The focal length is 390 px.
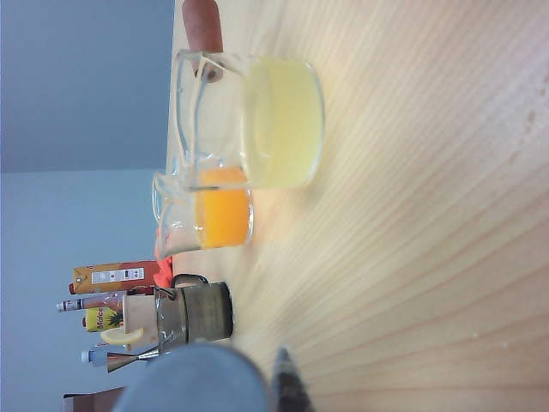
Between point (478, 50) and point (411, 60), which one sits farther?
point (411, 60)

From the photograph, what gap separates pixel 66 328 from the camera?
215.5 centimetres

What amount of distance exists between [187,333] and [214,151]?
8.51 inches

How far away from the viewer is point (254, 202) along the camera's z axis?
0.26m

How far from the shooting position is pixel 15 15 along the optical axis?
4.928 feet

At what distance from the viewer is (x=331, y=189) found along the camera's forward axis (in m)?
0.16

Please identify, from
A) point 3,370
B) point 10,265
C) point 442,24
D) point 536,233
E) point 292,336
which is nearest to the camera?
point 536,233

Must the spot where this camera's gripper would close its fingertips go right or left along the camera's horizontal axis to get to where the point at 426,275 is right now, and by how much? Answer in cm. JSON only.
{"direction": "right", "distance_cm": 5.1}

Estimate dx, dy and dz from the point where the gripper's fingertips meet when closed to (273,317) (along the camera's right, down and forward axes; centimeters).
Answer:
(0.5, 3.2, 14.4)

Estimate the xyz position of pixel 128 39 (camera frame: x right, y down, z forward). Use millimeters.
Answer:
(-658, -721, 1706)

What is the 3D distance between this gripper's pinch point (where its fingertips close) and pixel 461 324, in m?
0.06

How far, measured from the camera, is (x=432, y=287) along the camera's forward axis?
109mm

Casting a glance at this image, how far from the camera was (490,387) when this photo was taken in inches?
3.63

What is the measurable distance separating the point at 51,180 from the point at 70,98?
0.77m

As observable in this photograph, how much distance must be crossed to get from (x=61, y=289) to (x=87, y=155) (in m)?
0.81

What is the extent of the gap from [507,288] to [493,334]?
0.48 inches

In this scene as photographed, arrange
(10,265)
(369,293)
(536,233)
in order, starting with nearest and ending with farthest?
(536,233)
(369,293)
(10,265)

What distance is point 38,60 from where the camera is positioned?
1.74 meters

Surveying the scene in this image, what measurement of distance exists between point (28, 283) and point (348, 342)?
253.8 centimetres

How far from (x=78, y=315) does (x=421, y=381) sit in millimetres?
2457

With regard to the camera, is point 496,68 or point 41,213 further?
point 41,213

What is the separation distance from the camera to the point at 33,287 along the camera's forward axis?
7.241 feet

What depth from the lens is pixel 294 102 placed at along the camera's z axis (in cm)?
15.9

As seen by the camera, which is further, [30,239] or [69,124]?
[30,239]

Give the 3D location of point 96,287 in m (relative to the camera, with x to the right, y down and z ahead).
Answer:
(-0.492, 0.224, 1.055)

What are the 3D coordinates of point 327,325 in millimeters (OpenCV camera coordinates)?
(21, 53, 171)

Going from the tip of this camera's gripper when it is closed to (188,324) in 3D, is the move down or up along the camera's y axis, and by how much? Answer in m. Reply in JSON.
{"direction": "down", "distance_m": 0.063}
